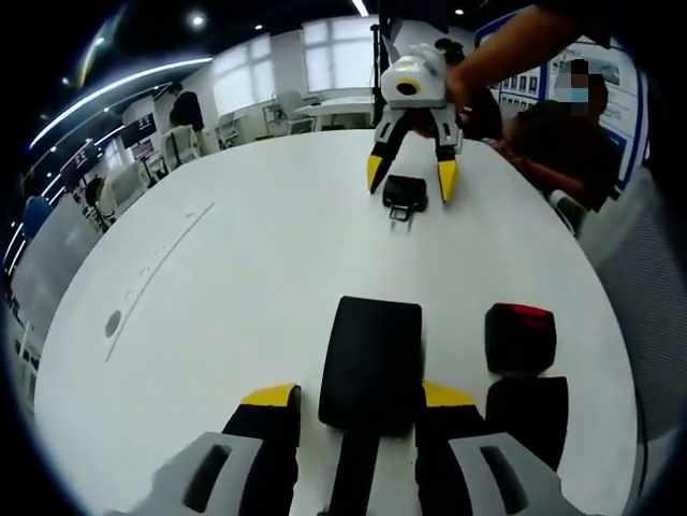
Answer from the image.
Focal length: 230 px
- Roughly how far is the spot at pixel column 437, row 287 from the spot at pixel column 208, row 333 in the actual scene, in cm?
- Around 18.9 centimeters
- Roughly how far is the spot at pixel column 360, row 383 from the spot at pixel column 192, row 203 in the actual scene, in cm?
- Around 43.7 centimeters
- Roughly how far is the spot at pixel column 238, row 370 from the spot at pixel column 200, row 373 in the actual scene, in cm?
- Around 3.6 centimeters
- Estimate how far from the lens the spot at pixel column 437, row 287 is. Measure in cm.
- Around 17.1 centimeters
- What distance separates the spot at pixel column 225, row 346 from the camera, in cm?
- Around 14.7 centimeters
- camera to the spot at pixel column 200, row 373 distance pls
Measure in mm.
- Around 131 millimeters
